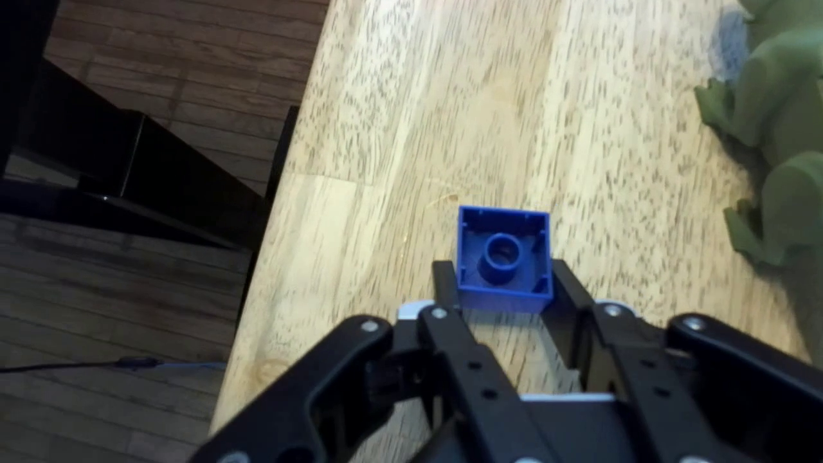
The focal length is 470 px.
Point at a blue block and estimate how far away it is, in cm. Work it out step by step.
Position in the image: (504, 256)
Edge pixels: (503, 311), (507, 209)
Size in pixels = √((507 - 503)² + (311 - 209)²) = 102 px
Real size ≈ 3.5 cm
Distance = focal length × real size / size in pixels = 470 × 3.5 / 102 = 16.1 cm
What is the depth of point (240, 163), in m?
1.204
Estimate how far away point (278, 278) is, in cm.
20.1
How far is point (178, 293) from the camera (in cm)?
115.8
